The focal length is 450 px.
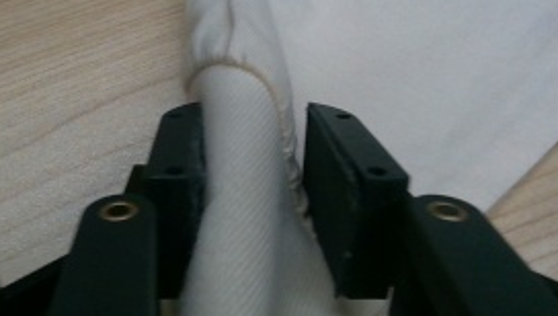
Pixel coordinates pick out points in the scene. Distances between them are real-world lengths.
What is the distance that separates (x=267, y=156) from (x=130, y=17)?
0.07 meters

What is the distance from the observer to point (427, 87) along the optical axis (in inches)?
5.12

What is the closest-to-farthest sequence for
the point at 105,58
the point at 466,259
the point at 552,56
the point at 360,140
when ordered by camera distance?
the point at 466,259 < the point at 360,140 < the point at 105,58 < the point at 552,56

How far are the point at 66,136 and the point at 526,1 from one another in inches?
5.78

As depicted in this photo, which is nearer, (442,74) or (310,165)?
(310,165)

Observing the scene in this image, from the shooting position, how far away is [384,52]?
13.4 centimetres

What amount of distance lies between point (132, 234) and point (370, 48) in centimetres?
9.6

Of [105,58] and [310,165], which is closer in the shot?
[310,165]

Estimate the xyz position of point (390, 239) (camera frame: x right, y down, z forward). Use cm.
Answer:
(1.9, 1.4, 7.9)

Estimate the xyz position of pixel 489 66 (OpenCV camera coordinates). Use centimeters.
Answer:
(6.0, -2.7, 13.7)

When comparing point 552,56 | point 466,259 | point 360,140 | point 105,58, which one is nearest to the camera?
point 466,259

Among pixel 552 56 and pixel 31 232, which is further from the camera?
pixel 552 56

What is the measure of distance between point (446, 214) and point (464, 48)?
3.14 inches

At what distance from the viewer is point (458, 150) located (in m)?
0.12

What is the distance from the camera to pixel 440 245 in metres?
0.07

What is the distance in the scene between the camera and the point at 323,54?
0.429ft

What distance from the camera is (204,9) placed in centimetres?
11.4

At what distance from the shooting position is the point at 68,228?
0.10 meters

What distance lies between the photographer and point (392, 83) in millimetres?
130

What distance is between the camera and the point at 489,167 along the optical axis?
4.82 inches

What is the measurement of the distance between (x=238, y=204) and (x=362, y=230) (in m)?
0.02

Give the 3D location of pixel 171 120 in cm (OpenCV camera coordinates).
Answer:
(-2.3, -0.8, 9.0)

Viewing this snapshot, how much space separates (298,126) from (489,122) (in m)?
0.06
